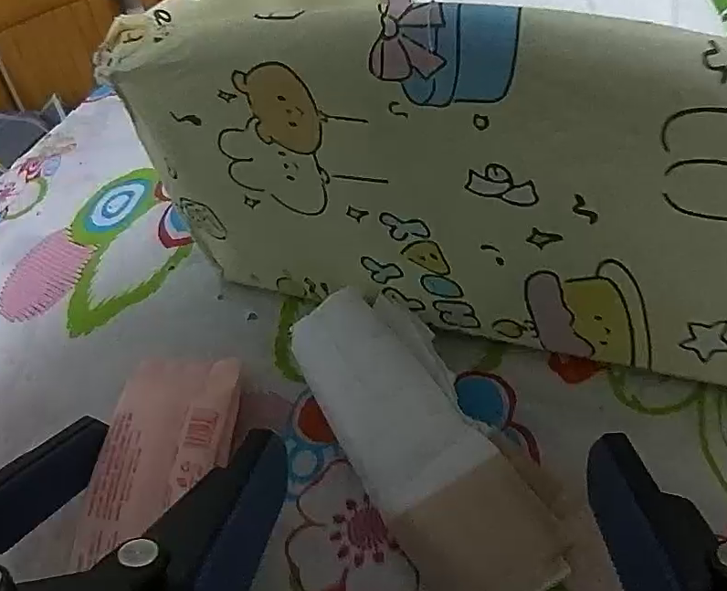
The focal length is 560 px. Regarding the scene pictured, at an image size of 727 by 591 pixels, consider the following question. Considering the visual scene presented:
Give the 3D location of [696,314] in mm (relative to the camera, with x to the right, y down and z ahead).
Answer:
(76, 4, 113)

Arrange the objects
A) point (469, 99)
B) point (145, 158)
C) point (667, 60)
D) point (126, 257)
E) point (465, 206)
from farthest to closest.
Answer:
point (145, 158) → point (126, 257) → point (465, 206) → point (469, 99) → point (667, 60)

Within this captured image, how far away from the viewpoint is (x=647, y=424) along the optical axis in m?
0.131

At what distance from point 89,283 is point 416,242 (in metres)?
0.159

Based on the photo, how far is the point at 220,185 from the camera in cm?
14.7

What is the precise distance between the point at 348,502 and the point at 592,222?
3.53 inches

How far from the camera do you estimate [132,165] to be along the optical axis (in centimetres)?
28.7

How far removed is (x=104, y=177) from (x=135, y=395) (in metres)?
0.173

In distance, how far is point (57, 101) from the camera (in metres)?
0.859

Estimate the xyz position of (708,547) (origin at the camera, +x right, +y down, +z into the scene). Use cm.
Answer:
(5.1, 3.9, 6.8)

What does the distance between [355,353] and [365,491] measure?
0.118ft

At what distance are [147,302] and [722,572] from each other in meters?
0.200

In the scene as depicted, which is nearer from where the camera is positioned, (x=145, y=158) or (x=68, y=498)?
(x=68, y=498)

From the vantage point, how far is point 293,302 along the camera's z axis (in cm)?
18.8

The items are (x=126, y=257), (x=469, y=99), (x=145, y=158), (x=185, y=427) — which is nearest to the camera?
(x=469, y=99)

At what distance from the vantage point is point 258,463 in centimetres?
10.6

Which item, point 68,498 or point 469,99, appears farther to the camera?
point 68,498

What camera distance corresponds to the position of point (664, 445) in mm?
126

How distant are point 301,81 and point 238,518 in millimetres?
85

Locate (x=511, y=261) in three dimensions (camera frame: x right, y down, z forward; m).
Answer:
(0.034, -0.008, 0.127)

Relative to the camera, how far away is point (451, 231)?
0.127 metres

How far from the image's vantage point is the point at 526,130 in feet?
0.325

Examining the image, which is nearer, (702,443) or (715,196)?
(715,196)
